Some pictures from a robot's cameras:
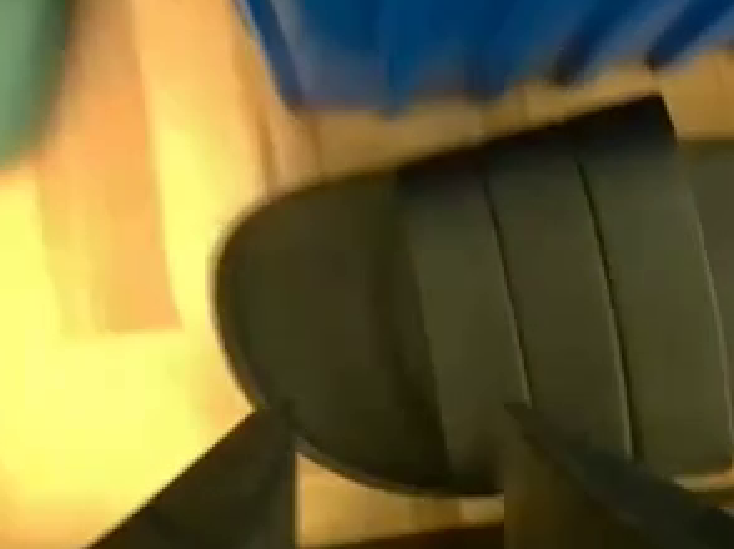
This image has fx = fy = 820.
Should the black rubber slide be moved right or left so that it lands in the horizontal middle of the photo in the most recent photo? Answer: left
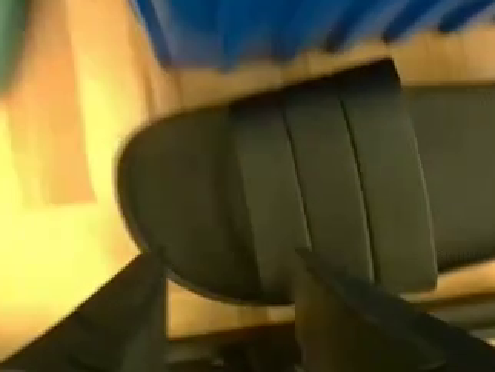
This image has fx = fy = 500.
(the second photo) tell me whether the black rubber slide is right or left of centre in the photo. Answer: right
